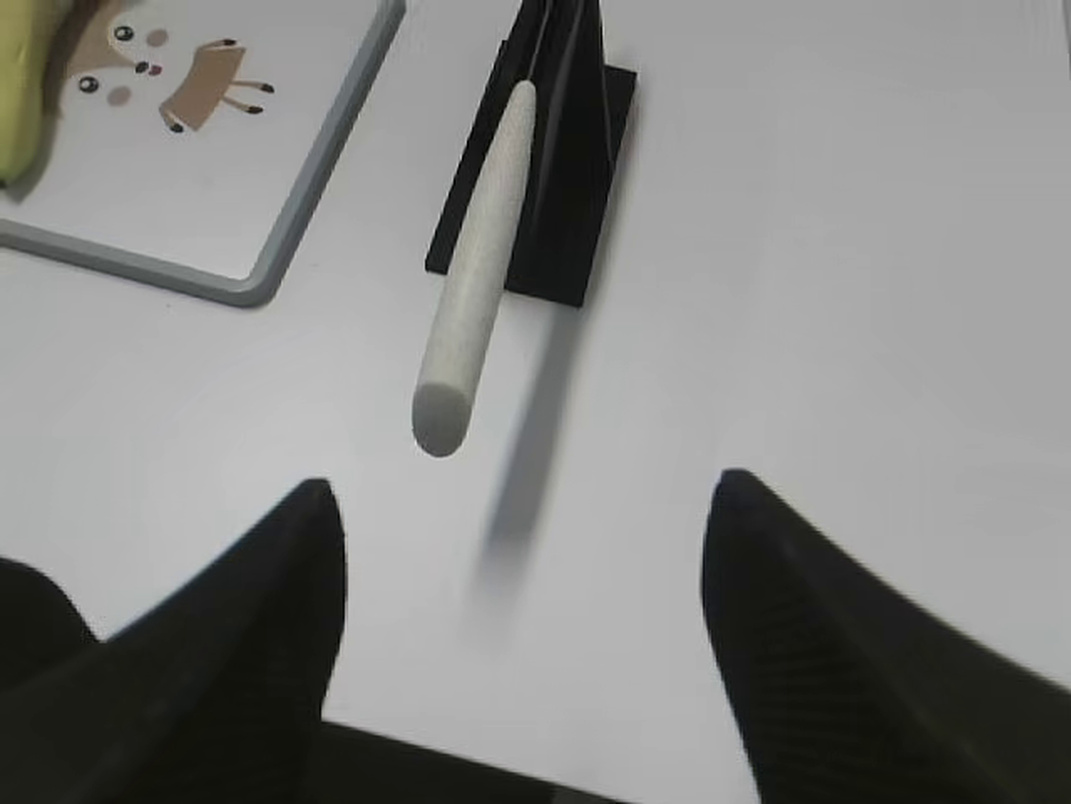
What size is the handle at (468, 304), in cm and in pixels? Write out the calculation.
True span ≈ 13.5 cm
Edges: (430, 453), (526, 81)
Apparent span = √((526 - 430)² + (453 - 81)²) = 384 px
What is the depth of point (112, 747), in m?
0.061
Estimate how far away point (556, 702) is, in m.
0.313
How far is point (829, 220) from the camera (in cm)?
42.9
